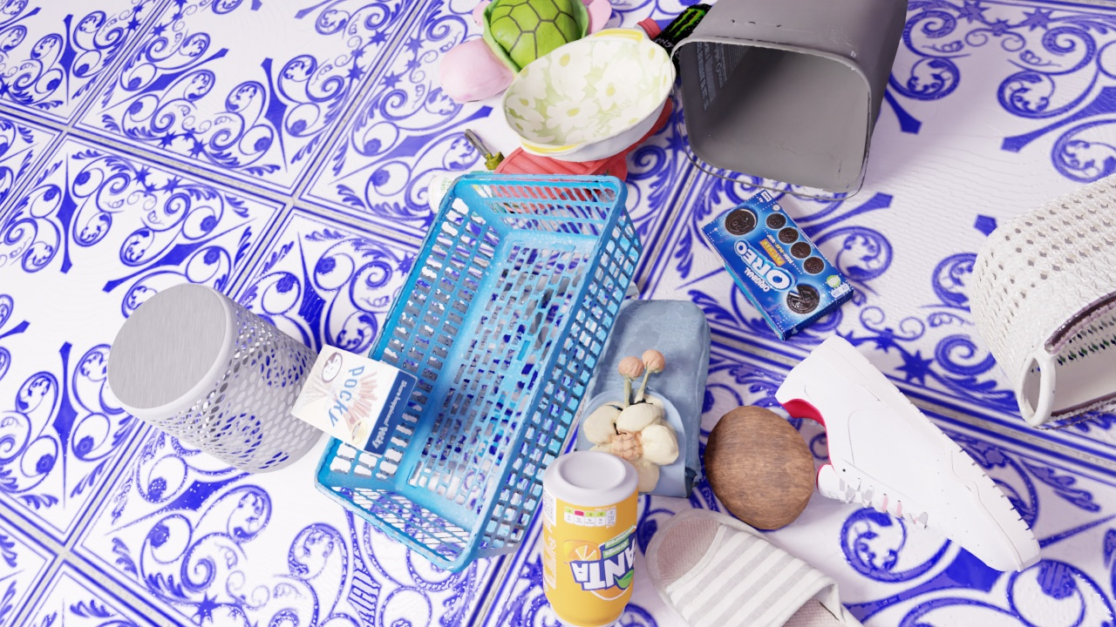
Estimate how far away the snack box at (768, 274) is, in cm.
81.5
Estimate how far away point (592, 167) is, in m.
0.893
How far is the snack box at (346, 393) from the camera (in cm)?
78.5
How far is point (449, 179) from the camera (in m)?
0.920
